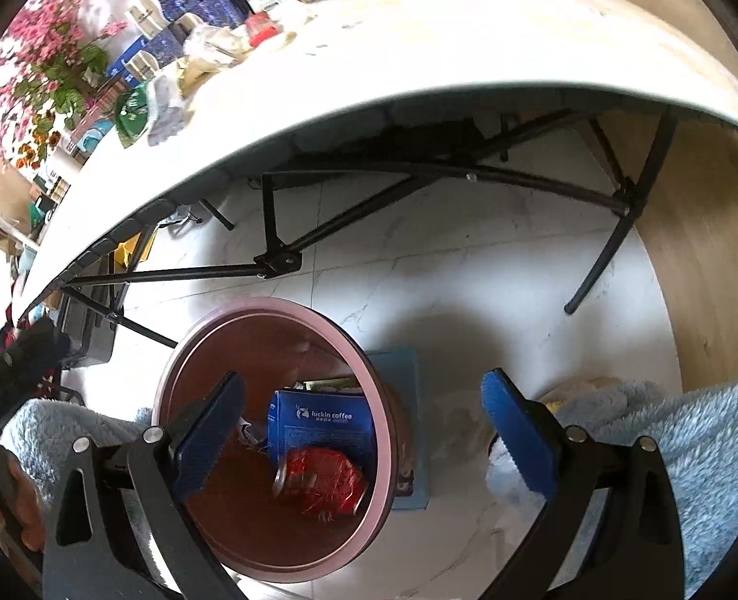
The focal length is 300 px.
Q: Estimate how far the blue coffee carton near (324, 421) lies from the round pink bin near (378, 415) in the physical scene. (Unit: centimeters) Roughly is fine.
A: ~16 cm
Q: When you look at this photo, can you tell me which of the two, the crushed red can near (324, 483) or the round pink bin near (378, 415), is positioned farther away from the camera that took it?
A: the crushed red can
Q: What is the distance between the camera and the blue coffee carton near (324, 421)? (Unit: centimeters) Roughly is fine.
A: ~32 cm
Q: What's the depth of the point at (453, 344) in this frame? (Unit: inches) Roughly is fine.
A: ~21 in
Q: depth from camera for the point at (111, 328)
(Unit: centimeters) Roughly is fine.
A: ~86 cm
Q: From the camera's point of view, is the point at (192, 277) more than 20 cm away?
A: yes
